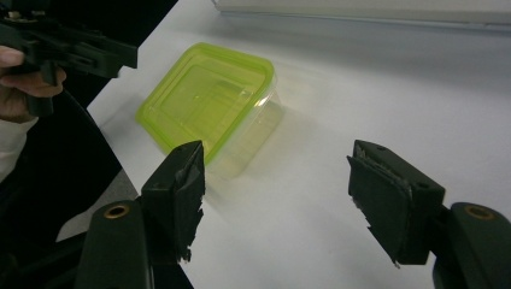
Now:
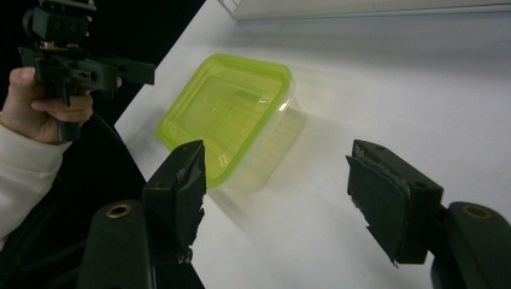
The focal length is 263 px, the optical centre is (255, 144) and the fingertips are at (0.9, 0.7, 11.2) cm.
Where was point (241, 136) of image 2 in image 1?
[222, 125]
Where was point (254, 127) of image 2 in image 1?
[235, 118]
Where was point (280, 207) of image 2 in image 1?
[257, 193]
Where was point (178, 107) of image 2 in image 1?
[160, 93]
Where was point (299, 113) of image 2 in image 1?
[278, 106]
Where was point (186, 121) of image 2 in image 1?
[167, 107]
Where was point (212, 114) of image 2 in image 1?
[194, 102]
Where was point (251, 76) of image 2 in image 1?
[234, 67]
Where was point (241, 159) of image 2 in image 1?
[222, 147]
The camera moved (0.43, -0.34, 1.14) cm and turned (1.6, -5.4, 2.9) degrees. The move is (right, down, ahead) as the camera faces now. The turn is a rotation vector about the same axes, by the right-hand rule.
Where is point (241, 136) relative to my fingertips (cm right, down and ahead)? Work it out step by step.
In image 1: (222, 125)
Lens distortion: small
Corrected for the turn = (222, 125) rotated by (-1.6, 5.4, -2.9) degrees = (246, 134)
Shift in x = 246 - 241 = 5 px, too small to triangulate
Depth by eye ~ 22.8 cm
Right of the camera = (x - centre x) * depth / focal length = (241 - 255) * 22.8 / 263 = -1.2 cm
Down from the camera = (y - centre y) * depth / focal length = (136 - 144) * 22.8 / 263 = -0.7 cm
Offset = (right, down, depth) - fingertips = (-1.2, -0.7, 22.8) - (0.9, 0.7, 11.2) = (-2.1, -1.4, 11.6) cm
Is that point where the fingertips would close? no
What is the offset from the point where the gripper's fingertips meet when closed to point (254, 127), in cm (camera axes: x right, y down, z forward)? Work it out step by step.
In image 1: (235, 118)
Lens distortion: small
Corrected for the turn = (235, 118) rotated by (-1.6, 5.4, -2.9) degrees = (259, 126)
Shift in x = 259 - 254 = 5 px, too small to triangulate
Depth by eye ~ 18.5 cm
Right of the camera = (x - centre x) * depth / focal length = (254 - 255) * 18.5 / 263 = -0.1 cm
Down from the camera = (y - centre y) * depth / focal length = (127 - 144) * 18.5 / 263 = -1.2 cm
Offset = (right, down, depth) - fingertips = (-0.1, -1.2, 18.5) - (0.9, 0.7, 11.2) = (-1.0, -1.9, 7.3) cm
Is that point where the fingertips would close? no
